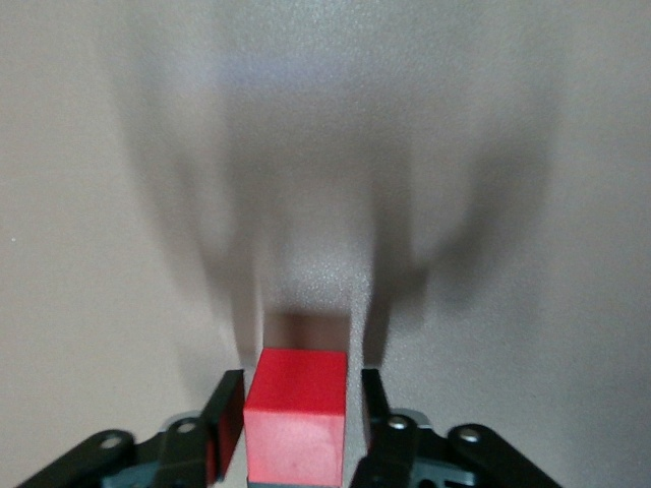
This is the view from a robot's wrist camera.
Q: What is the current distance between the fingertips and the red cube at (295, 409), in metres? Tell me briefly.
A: The distance from the fingertips to the red cube at (295, 409) is 0.038 metres.
